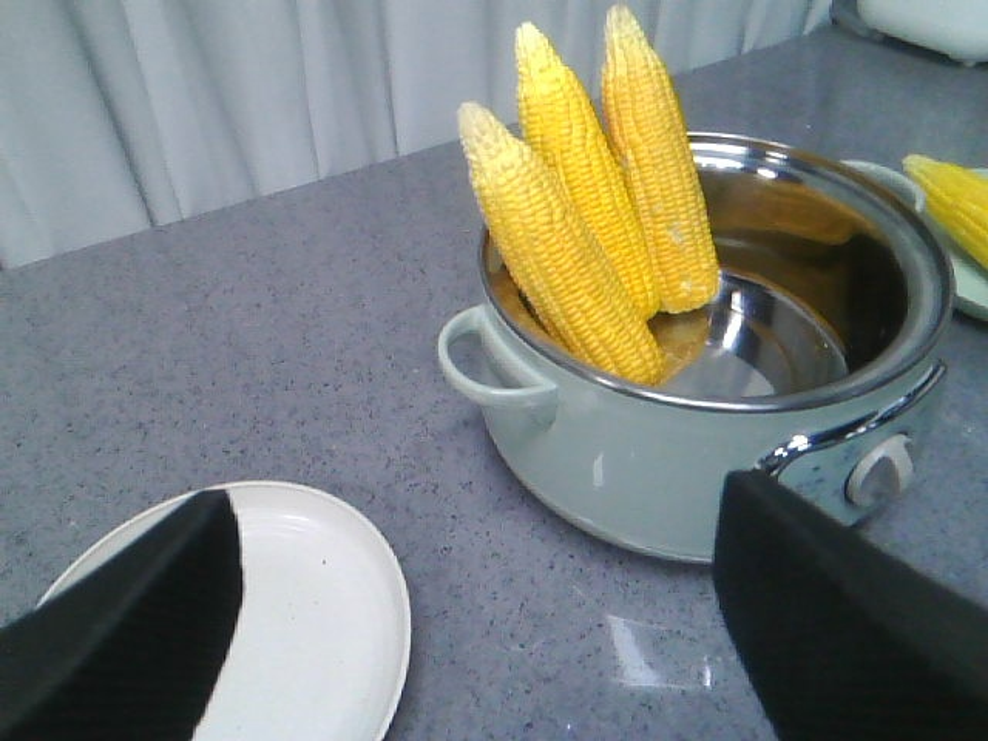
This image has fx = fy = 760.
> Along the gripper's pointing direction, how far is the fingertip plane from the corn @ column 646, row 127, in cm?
35.0 cm.
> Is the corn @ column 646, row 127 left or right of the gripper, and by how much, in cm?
10.0 cm to the right.
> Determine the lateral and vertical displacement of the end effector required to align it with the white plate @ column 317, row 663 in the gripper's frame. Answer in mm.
78 mm to the left, 219 mm down.
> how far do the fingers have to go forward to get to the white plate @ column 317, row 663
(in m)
0.195 m.
